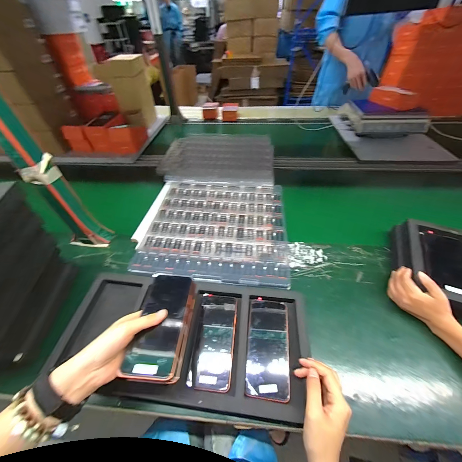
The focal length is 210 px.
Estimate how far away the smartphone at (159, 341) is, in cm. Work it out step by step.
Edges: (170, 275), (148, 381)
Real size parallel to the image plane ≈ 18.6 cm
Size in the image = √((170 − 148)² + (381 − 275)²) = 108 px
Distance from the camera = focal length × real size ÷ size in the image = 210 × 18.6 ÷ 108 = 36.2 cm
